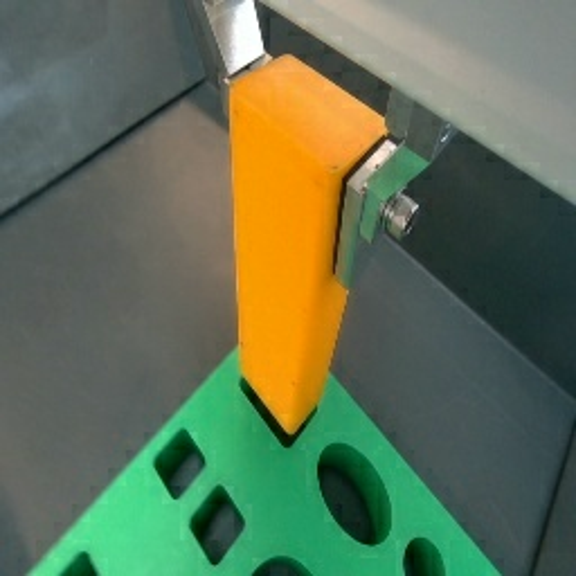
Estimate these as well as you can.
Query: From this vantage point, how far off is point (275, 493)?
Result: 9.0 inches
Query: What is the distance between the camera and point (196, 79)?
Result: 19.0 inches
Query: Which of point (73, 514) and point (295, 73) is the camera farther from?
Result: point (73, 514)
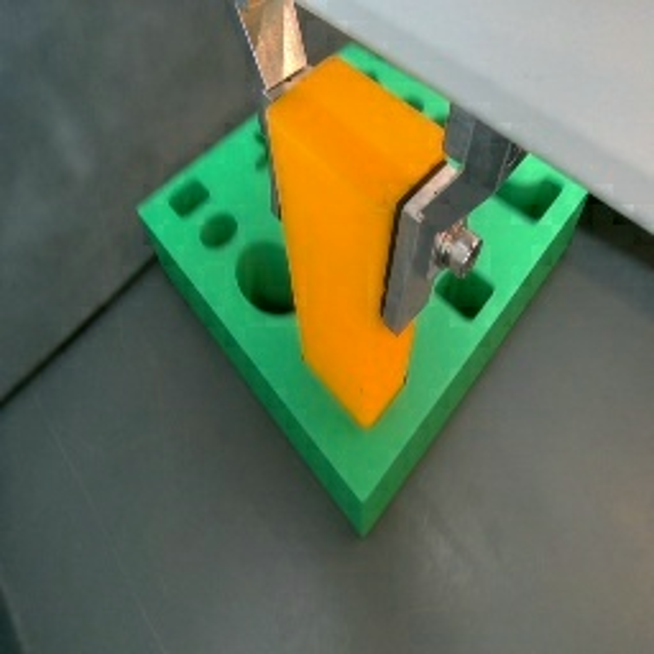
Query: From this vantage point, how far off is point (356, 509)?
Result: 8.0 inches
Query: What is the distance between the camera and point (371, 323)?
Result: 5.8 inches
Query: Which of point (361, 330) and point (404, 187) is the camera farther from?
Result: point (361, 330)
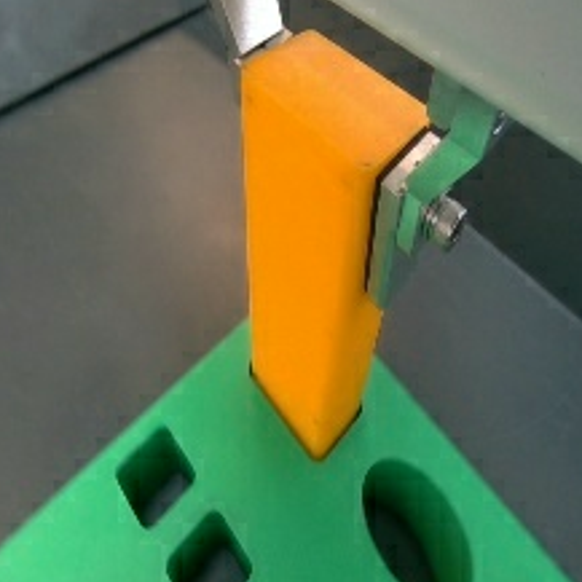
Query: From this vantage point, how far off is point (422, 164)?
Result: 4.3 inches
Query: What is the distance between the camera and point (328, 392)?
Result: 6.4 inches
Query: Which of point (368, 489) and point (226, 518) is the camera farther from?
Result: point (368, 489)
